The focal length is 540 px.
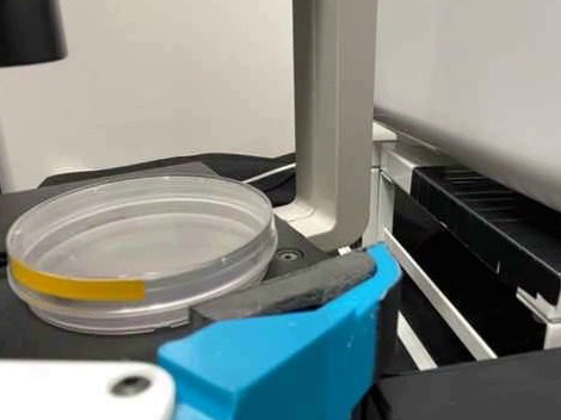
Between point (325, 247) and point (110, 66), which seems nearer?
point (325, 247)

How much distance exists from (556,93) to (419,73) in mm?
122

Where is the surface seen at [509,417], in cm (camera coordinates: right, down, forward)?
(6.4, 5.7, 14.9)

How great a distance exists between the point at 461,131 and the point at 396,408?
17.9 centimetres

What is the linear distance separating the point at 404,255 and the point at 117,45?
1.468 feet

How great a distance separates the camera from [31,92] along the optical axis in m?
0.652

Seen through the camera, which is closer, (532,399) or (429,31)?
(532,399)

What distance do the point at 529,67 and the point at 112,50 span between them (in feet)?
1.740

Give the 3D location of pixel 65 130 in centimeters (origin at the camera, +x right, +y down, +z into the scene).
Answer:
(-26.3, -9.8, 67.5)

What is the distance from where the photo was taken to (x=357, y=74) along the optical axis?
0.715 feet

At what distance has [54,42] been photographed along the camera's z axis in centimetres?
16.8

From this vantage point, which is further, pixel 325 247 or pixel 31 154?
pixel 31 154

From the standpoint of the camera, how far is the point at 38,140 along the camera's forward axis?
2.215 ft

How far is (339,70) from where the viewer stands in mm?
215

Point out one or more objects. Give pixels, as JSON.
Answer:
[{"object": "clear petri dish", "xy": [140, 236]}]

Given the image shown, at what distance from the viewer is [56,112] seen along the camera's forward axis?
2.184 feet

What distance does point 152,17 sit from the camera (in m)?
0.641

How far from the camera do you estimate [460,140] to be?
0.955 feet
